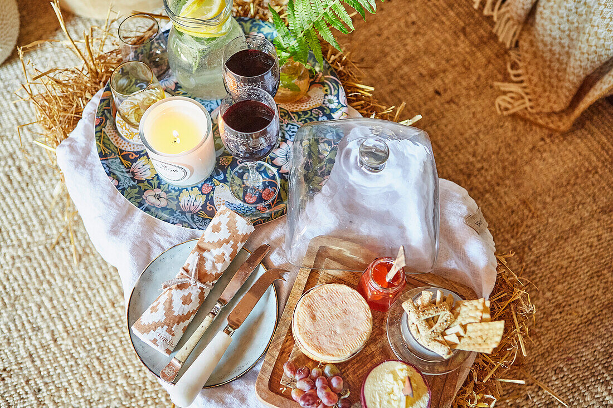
What's the depth to the glass cloche?
Answer:
789 millimetres
How far from the glass dish of cracker at [440, 329] is the glass cloche at [363, 190]?
Answer:
197 millimetres
Could you work out the distance between the floral patterned tray at [213, 188] and the wine glass with red wine at [251, 144]?
Answer:
136 millimetres
Depth of the floral patterned tray from the viewer?
Answer:
910 millimetres
Estimate how far from the lens the wine glass with red wine at [251, 144] is.
Answer:
805 millimetres
which one is more distant the spot at [184, 43] or the glass dish of cracker
Answer:
the spot at [184, 43]
Which is closer: the spot at [306, 182], the spot at [59, 334]?
Answer:
the spot at [306, 182]
Depth reading at the spot at [179, 171]?
Answer:
855 millimetres
